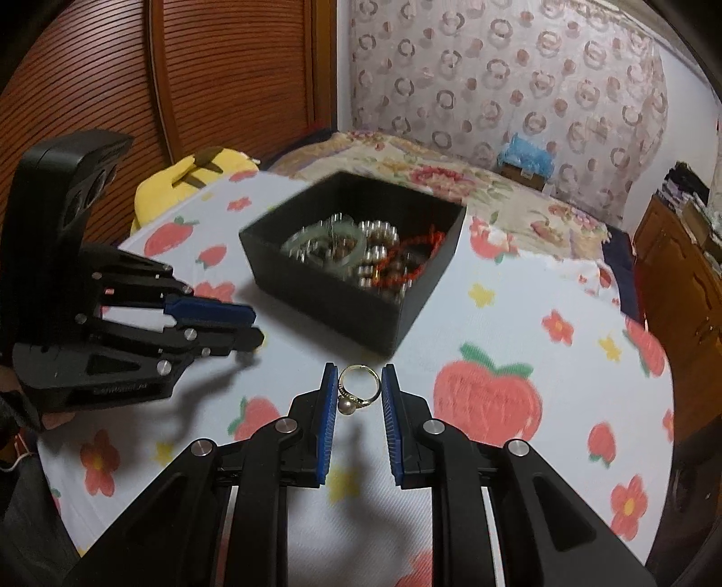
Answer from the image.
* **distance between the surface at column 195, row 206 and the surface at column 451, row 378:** 39 cm
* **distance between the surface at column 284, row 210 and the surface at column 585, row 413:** 28 cm
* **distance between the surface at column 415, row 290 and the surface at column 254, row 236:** 12 cm
